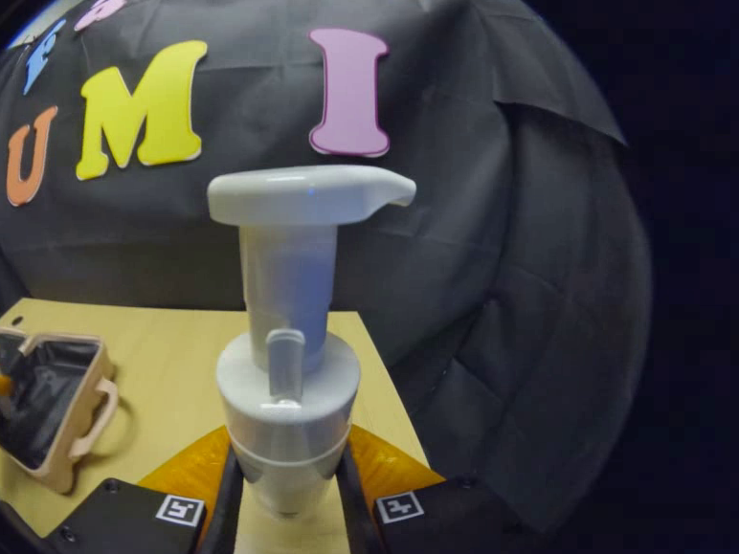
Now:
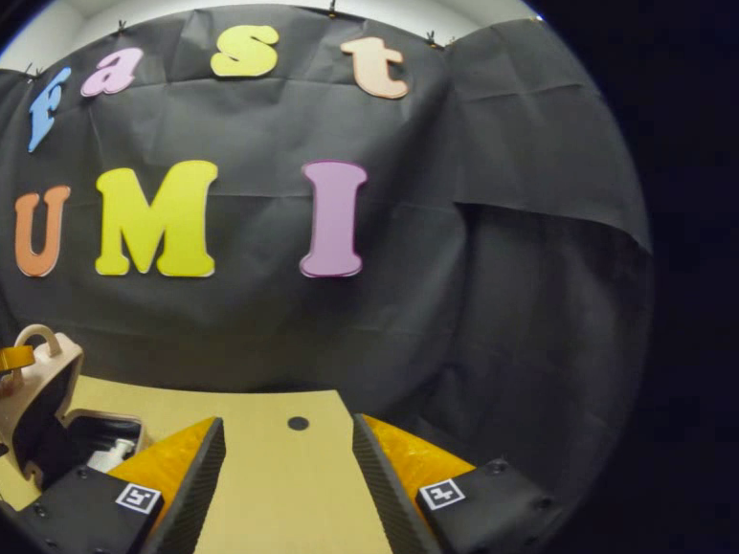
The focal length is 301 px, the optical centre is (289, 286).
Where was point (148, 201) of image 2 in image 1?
[131, 90]
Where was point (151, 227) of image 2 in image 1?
[132, 115]
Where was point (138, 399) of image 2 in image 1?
[113, 321]
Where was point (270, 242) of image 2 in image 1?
[269, 111]
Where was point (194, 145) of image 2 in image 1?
[184, 33]
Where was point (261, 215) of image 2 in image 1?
[259, 85]
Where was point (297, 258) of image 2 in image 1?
[305, 129]
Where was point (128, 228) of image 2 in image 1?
[109, 122]
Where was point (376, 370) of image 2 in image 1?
[407, 289]
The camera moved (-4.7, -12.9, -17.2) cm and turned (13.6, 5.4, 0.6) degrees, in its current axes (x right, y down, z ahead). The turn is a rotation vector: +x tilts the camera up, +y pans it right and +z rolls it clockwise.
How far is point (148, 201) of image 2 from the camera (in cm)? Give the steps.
Same point in image 1: (131, 90)
Lens distortion: too large to triangulate
Depth by eye ≈ 74.9 cm
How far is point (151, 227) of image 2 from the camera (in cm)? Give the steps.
Same point in image 1: (132, 115)
Lens distortion: too large to triangulate
Depth by eye ≈ 75.4 cm
